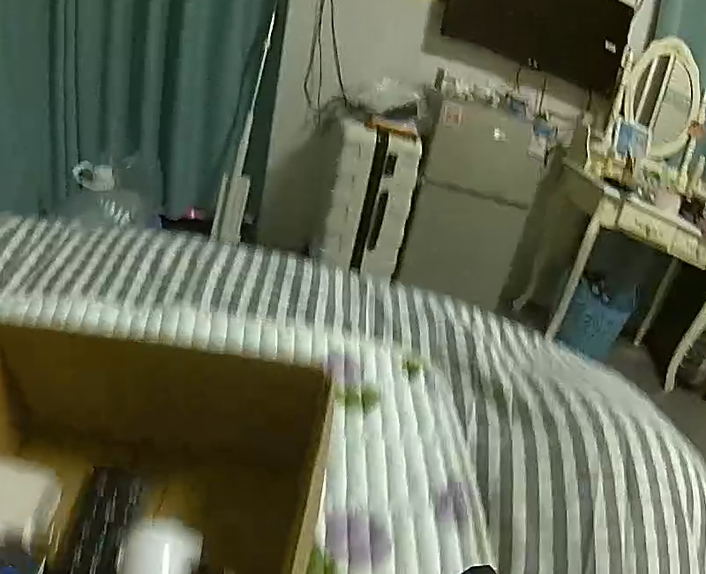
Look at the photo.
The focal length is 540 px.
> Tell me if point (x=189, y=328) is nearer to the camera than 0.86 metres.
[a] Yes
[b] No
a
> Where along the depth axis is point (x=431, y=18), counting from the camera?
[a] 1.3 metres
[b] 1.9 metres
b
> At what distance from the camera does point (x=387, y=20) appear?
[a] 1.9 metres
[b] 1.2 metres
a
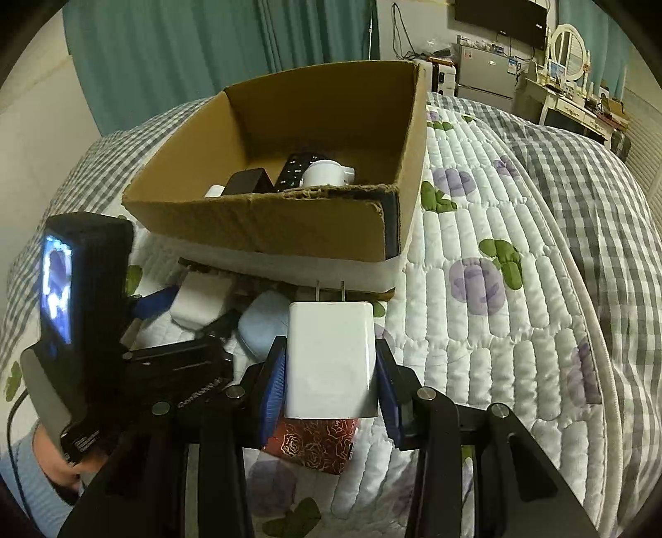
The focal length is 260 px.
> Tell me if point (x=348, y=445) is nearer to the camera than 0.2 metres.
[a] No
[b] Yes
b
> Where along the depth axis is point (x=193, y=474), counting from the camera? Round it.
0.1 metres
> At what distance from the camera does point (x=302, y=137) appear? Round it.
0.3 metres
